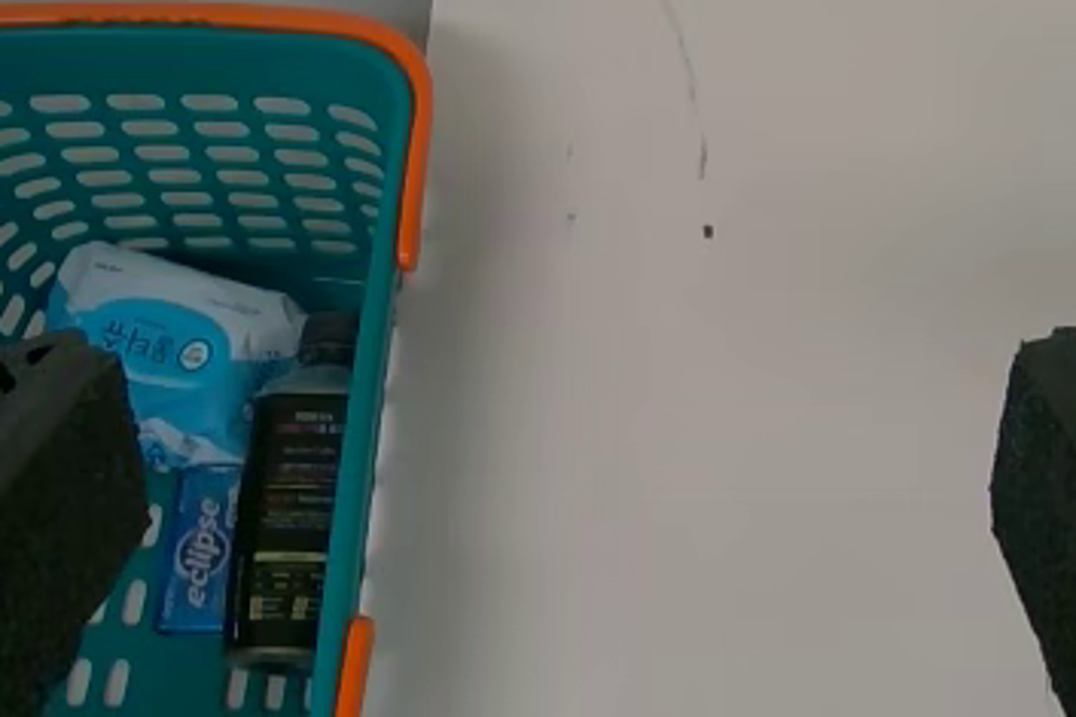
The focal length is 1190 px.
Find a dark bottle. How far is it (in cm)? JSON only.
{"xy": [291, 477], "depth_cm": 52.7}
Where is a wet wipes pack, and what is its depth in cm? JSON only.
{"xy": [196, 337], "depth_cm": 58.1}
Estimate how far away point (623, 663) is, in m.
0.425
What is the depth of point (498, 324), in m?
0.486
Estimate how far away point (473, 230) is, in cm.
50.6
